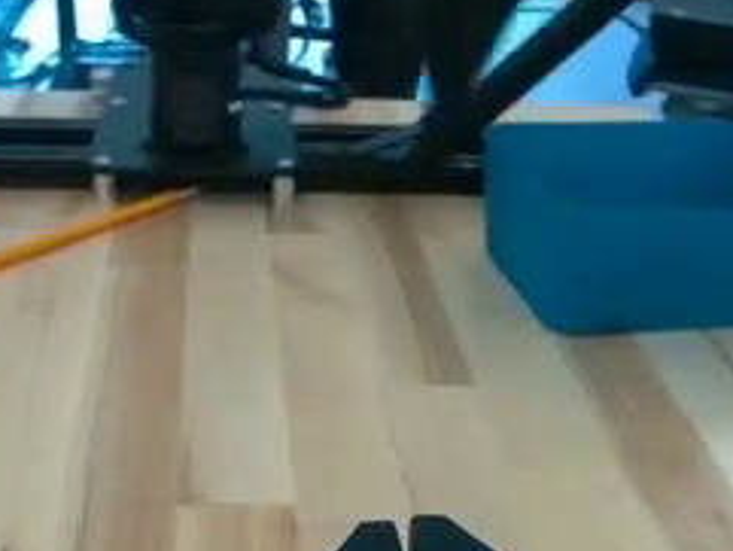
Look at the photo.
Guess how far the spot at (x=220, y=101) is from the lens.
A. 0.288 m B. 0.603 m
B.

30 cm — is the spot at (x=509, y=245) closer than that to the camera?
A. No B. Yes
A.

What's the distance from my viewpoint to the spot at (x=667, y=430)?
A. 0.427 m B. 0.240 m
A.

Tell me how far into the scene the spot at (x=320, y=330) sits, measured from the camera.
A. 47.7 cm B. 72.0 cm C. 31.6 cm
A.

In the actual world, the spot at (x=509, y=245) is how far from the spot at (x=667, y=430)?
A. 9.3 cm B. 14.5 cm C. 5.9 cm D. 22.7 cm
B.

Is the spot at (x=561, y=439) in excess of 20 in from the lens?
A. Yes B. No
B.

